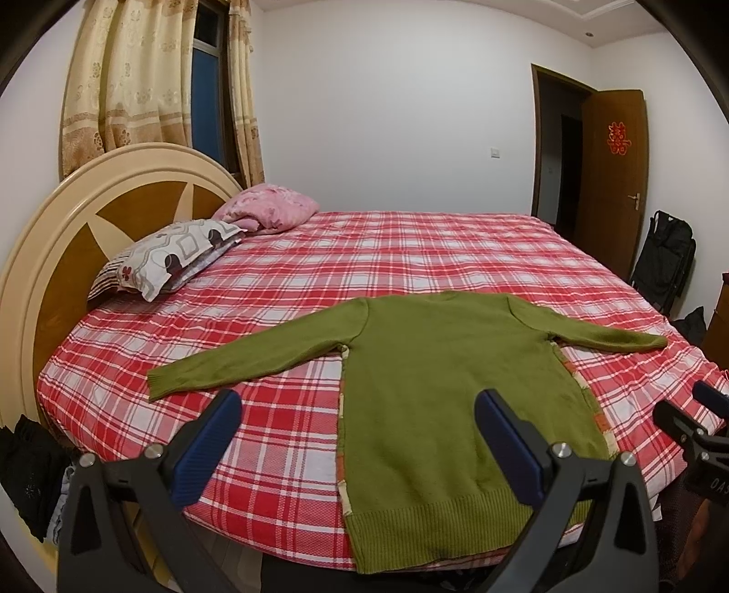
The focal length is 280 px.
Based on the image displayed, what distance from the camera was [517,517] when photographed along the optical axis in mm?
210

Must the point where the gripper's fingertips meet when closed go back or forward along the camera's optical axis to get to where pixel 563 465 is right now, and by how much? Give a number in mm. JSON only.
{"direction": "back", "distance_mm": 76}

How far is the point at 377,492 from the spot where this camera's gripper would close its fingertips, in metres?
0.227

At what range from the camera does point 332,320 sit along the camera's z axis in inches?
21.90

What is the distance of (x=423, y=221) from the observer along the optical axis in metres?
1.324

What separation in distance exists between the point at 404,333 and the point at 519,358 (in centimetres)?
22.1

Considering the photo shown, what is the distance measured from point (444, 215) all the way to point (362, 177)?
101.1 centimetres

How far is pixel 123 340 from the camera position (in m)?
0.508

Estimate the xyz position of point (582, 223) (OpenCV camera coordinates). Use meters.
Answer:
(2.509, -0.963, 2.219)

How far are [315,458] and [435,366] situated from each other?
23.5 cm

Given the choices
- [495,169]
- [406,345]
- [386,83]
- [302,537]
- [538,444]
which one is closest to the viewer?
[538,444]

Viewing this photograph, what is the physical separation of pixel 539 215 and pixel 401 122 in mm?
3016

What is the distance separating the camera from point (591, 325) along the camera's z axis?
1.542 feet

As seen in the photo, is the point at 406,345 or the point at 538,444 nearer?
the point at 538,444

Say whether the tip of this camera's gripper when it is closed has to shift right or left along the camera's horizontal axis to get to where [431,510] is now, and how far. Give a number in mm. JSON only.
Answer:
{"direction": "right", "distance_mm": 84}

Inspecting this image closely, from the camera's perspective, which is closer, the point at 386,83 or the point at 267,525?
the point at 267,525

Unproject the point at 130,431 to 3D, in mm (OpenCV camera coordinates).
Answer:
(-383, 205, 323)

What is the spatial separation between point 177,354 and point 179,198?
990 millimetres

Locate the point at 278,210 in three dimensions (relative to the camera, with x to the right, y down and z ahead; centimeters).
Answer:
(-37.5, -47.5, 123.9)

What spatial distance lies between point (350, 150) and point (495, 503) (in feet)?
7.768

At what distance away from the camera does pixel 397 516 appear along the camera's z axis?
0.804 ft

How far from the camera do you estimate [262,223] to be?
47.18 inches

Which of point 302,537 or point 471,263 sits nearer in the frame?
point 302,537

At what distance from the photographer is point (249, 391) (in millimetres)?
403

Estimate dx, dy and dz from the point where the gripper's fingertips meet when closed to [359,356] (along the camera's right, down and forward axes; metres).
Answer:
(0.006, 0.043, 0.328)

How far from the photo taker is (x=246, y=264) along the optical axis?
0.866 metres

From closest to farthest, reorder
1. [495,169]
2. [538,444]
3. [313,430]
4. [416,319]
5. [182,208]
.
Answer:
[538,444], [313,430], [416,319], [182,208], [495,169]
